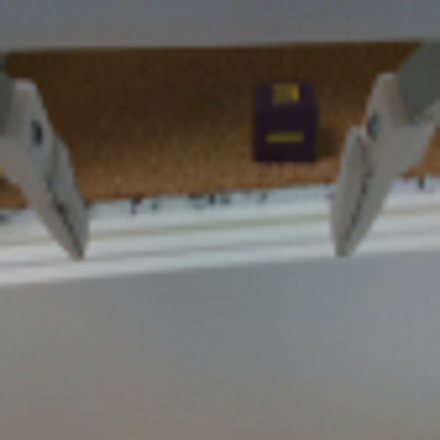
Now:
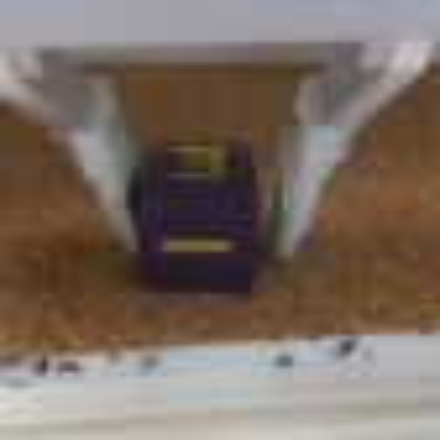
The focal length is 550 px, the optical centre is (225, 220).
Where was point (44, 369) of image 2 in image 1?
[213, 200]
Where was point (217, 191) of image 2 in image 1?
[294, 106]
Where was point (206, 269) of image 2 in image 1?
[289, 150]
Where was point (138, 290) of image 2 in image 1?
[252, 164]
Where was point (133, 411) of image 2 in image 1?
[258, 217]
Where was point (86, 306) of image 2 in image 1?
[227, 172]
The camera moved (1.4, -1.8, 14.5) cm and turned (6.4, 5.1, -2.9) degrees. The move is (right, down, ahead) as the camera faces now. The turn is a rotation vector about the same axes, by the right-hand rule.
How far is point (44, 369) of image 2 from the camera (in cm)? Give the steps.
Match in image 1: (213, 200)
Lens distortion: small
Corrected for the turn = (213, 200) rotated by (-6.4, -5.1, 2.9) degrees = (163, 260)
Disparity in x = 163 − 44 = 119 px
Pixels from centre = 163 − 225 = -62 px
Depth = (focal length × move right − pixels from centre × move ahead) ÷ disparity = (550 × 1.4 − (-62) × 14.5) ÷ 119 = (770 − (-899)) ÷ 119 = 1669 ÷ 119 = 14.0 cm
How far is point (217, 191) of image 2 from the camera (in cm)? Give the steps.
Match in image 1: (294, 106)
Lens distortion: small
Corrected for the turn = (294, 106) rotated by (-6.4, -5.1, 2.9) degrees = (248, 172)
Disparity in x = 248 − 217 = 31 px
Pixels from centre = 248 − 225 = 23 px
Depth = (focal length × move right − pixels from centre × move ahead) ÷ disparity = (550 × 1.4 − 23 × 14.5) ÷ 31 = (770 − 333.5) ÷ 31 = 436.5 ÷ 31 = 14.1 cm
